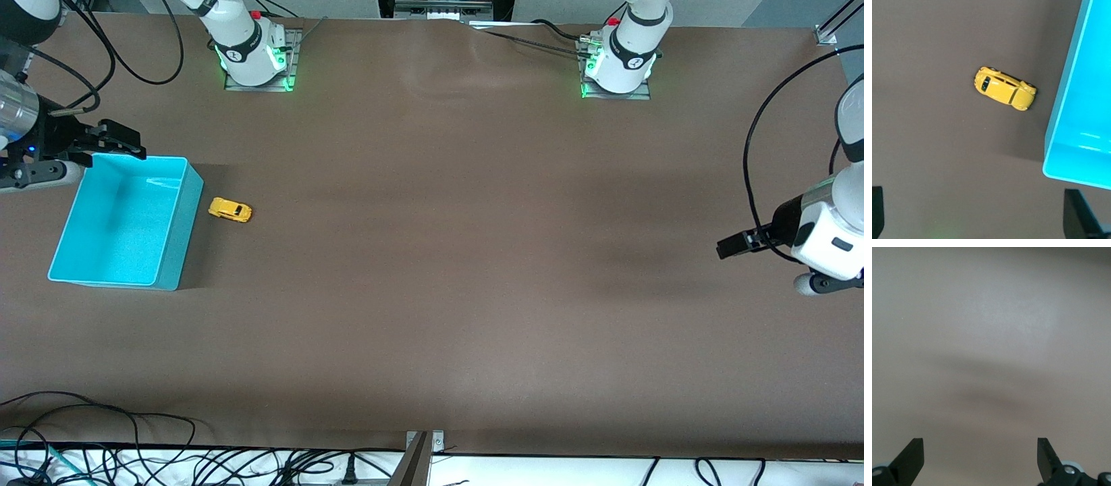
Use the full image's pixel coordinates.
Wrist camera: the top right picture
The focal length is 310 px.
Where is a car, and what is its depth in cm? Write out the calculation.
Position in the image: (1004, 89)
Edges: (974, 76), (1033, 100)
Apparent size = sqrt((1033 - 974)**2 + (100 - 76)**2) = 64 px
Physical size ~ 10.7 cm
Distance = focal length * physical size / apparent size = 310 * 10.7 / 64 = 51.8 cm
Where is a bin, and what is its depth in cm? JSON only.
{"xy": [1070, 70], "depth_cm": 41.9}
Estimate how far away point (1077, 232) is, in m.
0.121
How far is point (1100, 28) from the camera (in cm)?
49.5
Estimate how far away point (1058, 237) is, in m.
0.630
